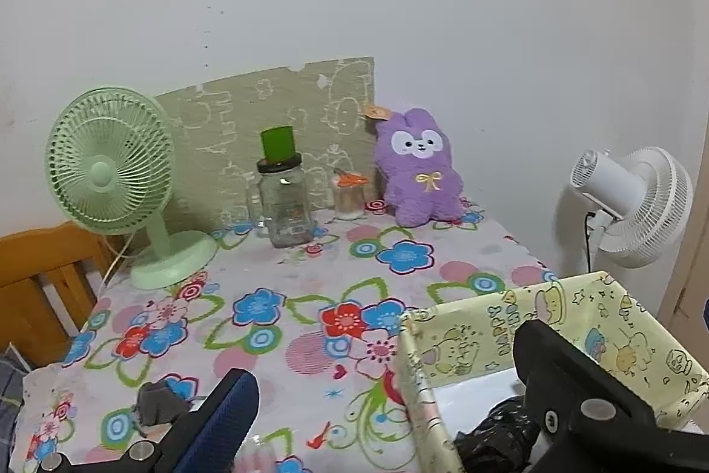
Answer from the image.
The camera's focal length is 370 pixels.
Question: Suppose a half-photo thumbnail must exclude the green desk fan located at (111,142). Which half, left or right, should it show?
Answer: Right

Question: If the arm reached for the image centre instead of the green desk fan located at (111,142), which way would it be off from the green desk fan located at (111,142), left or right?
Answer: Right

Question: Would the camera flash's light be weaker by the time it reached the green desk fan located at (111,142) than at the purple plush bunny located at (413,155)?
Answer: No

Question: If they were exactly equal in size, which would fill less of the frame: the green desk fan located at (111,142) or the purple plush bunny located at (413,155)?
Answer: The purple plush bunny

